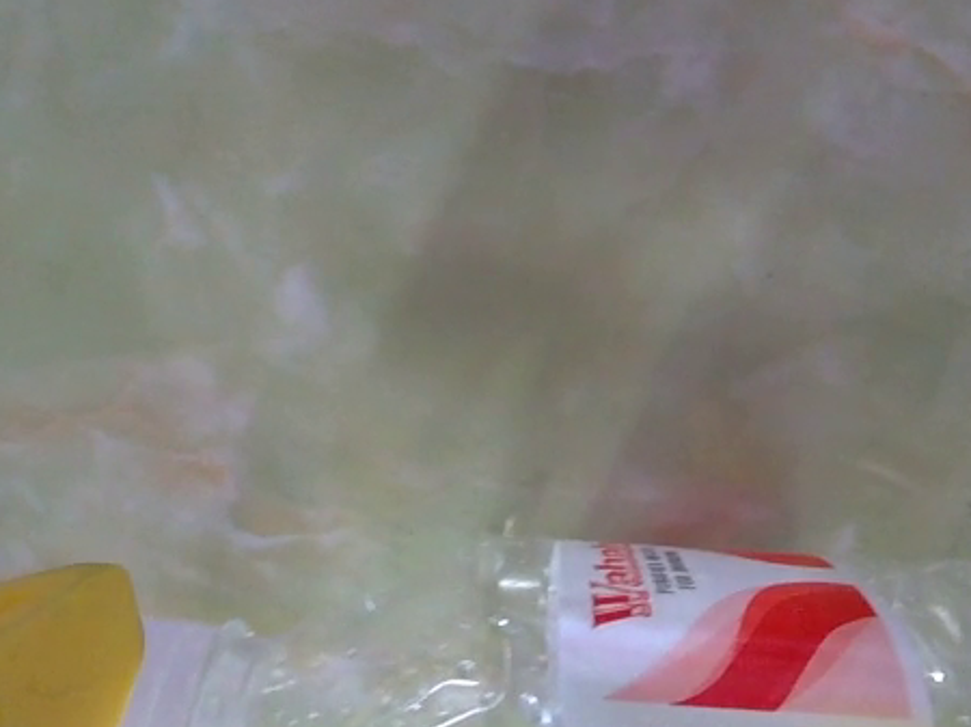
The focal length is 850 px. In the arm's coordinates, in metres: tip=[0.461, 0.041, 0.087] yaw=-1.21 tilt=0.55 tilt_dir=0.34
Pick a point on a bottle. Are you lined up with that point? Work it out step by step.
Bottle: pixel (637, 676)
Where the gripper would land: (554, 462)
Gap right in the image ~ 0.011 m
Gap up in the image ~ -0.019 m
Image right, in the arm's axes = (cos(yaw), sin(yaw)) = (cos(-1.21), sin(-1.21)) = (0.353, -0.936)
Image up, in the arm's axes = (-sin(yaw), cos(yaw)) = (0.936, 0.353)
Move = gap right * image right + gap up * image up = 0.011 * (0.353, -0.936) + (-0.019) * (0.936, 0.353) = (-0.014, -0.017) m
Goal = tip + move = (0.461, 0.041) + (-0.014, -0.017) = (0.447, 0.024) m
Length of the move = sqrt((-0.014)**2 + (-0.017)**2) = 0.022 m
Lined up (within 0.02 m)? 0.022 >= 0.02, so no
